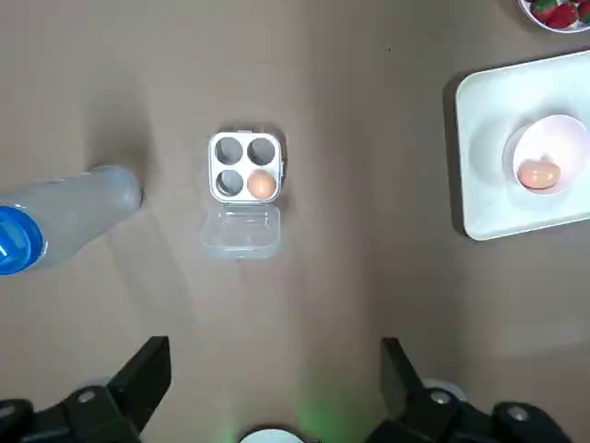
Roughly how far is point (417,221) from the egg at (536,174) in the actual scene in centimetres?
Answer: A straight line from point (417,221) to the egg at (536,174) would be 19.0 cm long.
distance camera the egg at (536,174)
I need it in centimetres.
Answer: Looking through the camera, the egg at (536,174) is about 54.6 cm away.
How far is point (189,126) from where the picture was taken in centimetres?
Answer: Point (189,126) sits 53.2 cm from the camera.
